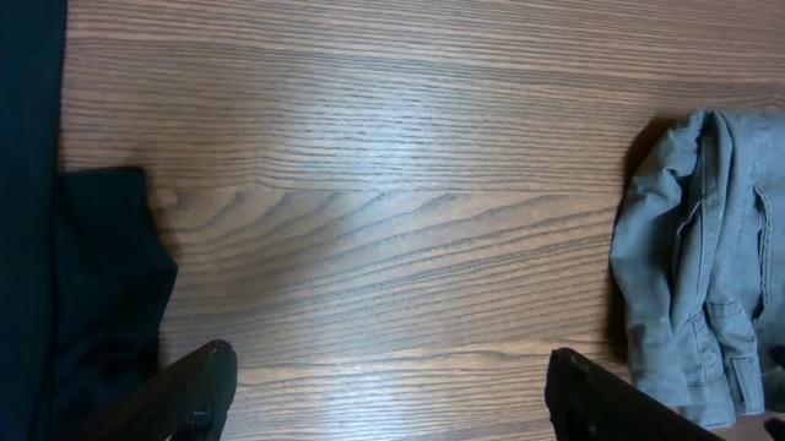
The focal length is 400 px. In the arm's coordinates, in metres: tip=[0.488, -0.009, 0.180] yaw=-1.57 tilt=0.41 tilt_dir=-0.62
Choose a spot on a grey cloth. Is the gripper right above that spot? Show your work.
Grey cloth: at (699, 234)
Spot straight below the gripper: (326, 238)
Offset right in the picture ≈ 0.274 m
Offset up in the picture ≈ 0.002 m
Picture right, in the arm's axes = (cos(yaw), sin(yaw)) = (cos(-1.57), sin(-1.57)) = (0.001, -1.000)
Picture up, in the arm's axes = (-sin(yaw), cos(yaw)) = (1.000, 0.001)
Move = offset right × picture right + offset up × picture up = 0.274 × (0.001, -1.000) + 0.002 × (1.000, 0.001) = (0.002, -0.274) m
Target = tip + move = (0.488, -0.009) + (0.002, -0.274) = (0.490, -0.283) m
Length of the move = √(0.002² + (-0.274)²) = 0.274 m
Lined up (within 0.02 m)? 0.274 ≥ 0.02, so no
